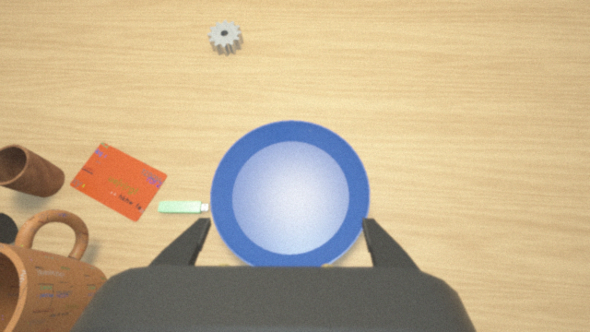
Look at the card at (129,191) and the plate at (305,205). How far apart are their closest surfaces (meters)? 0.054 m
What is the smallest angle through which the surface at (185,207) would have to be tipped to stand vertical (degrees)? 88 degrees
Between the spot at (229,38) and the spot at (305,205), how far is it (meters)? 0.208 m
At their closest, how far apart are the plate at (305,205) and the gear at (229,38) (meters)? 0.108 m
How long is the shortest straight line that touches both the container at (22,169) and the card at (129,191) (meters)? 0.007 m
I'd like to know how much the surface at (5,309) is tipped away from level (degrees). 86 degrees
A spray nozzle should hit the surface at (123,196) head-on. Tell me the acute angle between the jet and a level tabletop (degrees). 90 degrees
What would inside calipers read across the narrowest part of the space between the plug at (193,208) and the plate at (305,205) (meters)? 0.012 m
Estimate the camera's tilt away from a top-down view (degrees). 21 degrees
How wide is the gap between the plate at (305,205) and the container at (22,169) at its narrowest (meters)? 0.156 m
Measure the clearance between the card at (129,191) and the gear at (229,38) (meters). 0.149 m
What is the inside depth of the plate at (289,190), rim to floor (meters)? 0.012 m
